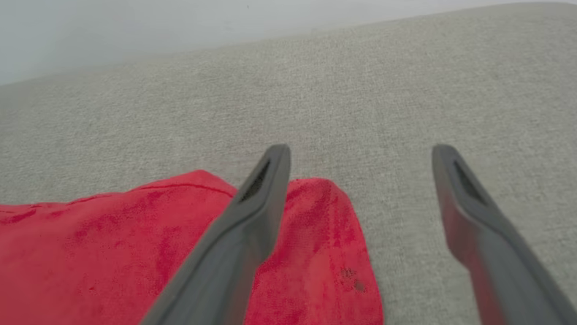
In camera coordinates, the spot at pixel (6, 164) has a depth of 30 cm.
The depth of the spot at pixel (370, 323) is 15 cm.
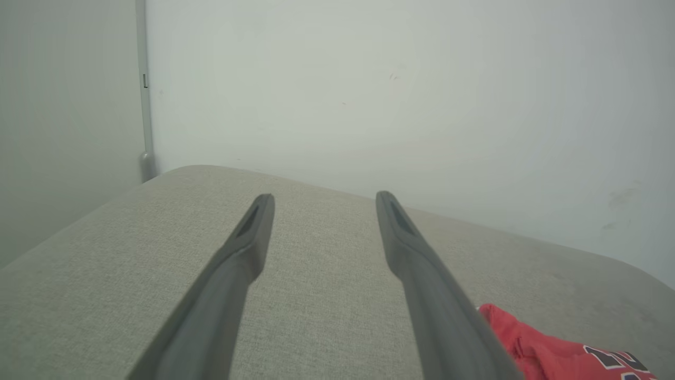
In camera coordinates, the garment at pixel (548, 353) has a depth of 24 cm.
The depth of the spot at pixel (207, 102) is 71 cm.
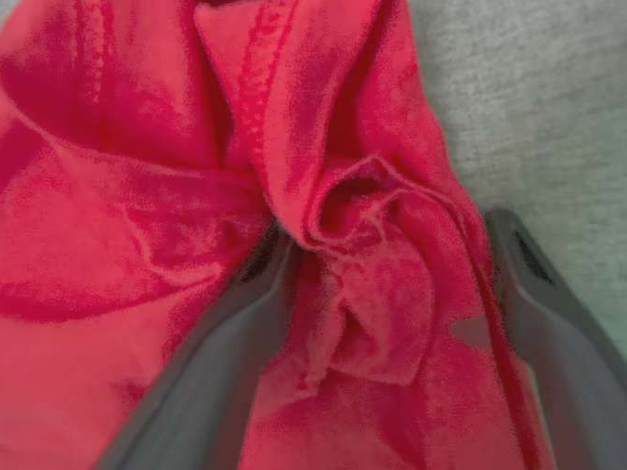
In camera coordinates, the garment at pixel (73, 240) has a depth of 12 cm.
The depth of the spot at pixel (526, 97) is 8 cm.
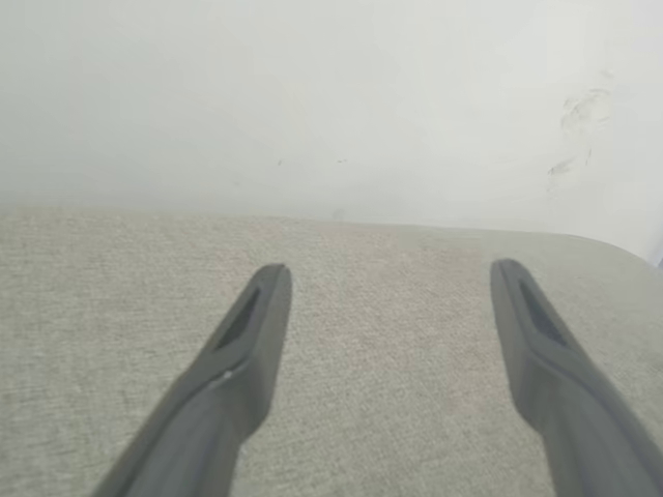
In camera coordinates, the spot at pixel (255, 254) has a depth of 30 cm.
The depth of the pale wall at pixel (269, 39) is 46 cm.
